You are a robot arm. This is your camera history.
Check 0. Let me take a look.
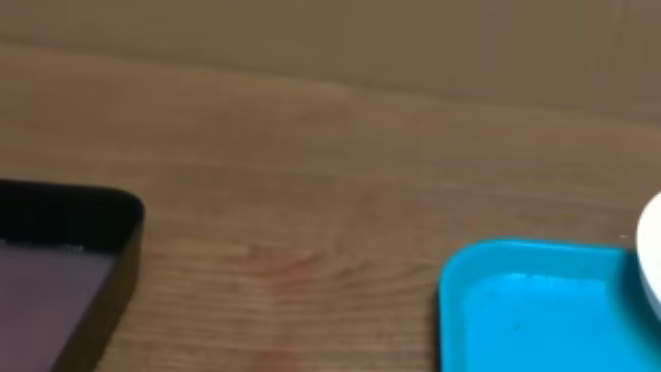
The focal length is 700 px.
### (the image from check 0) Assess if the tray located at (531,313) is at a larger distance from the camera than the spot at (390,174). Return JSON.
{"value": false}

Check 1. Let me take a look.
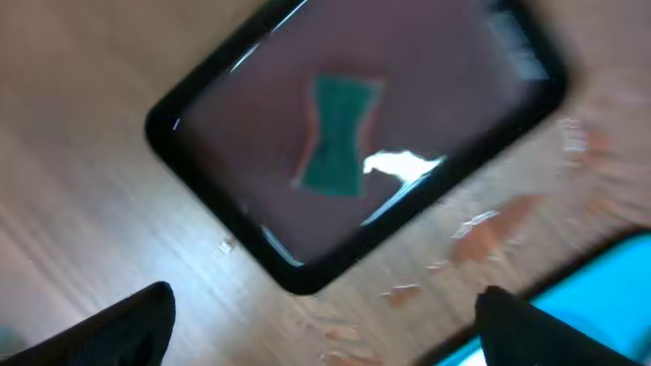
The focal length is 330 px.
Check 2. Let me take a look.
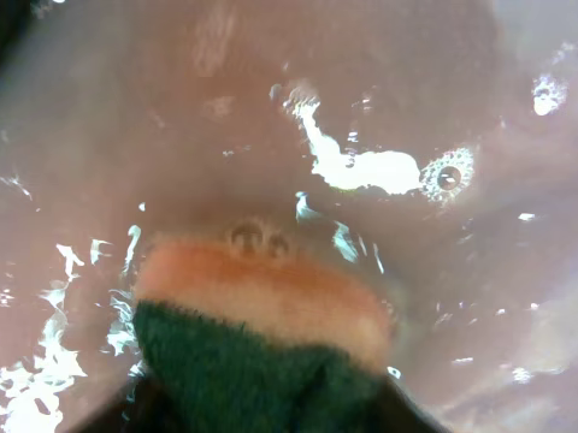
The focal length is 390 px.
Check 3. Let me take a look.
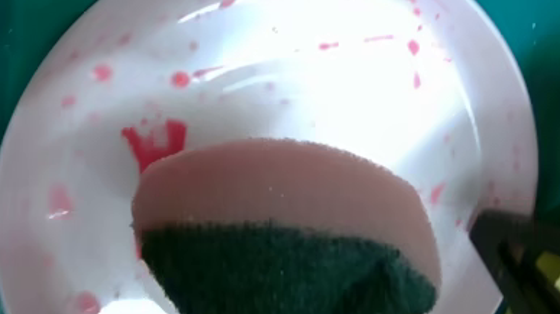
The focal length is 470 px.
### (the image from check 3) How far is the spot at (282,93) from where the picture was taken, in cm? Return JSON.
{"value_cm": 16.1}

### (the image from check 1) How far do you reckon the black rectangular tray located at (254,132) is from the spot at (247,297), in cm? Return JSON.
{"value_cm": 15.7}

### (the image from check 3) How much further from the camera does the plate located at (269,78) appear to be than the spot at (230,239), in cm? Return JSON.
{"value_cm": 9.4}

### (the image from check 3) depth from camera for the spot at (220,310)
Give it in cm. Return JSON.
{"value_cm": 6.7}

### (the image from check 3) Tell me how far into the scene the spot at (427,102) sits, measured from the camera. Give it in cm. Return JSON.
{"value_cm": 17.6}

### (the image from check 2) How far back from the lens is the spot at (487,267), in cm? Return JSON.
{"value_cm": 8.5}

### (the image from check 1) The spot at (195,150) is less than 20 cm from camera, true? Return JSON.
{"value": false}

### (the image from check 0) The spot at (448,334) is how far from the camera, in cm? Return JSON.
{"value_cm": 33.4}

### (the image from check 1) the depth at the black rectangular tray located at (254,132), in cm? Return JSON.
{"value_cm": 27.6}

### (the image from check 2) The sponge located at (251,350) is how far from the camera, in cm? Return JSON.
{"value_cm": 6.9}

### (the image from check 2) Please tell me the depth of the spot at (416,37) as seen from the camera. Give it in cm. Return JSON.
{"value_cm": 7.0}

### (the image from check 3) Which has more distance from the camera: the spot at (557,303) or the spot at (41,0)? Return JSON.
{"value": "spot at (557,303)"}

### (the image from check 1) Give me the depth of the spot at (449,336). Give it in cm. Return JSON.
{"value_cm": 32.8}

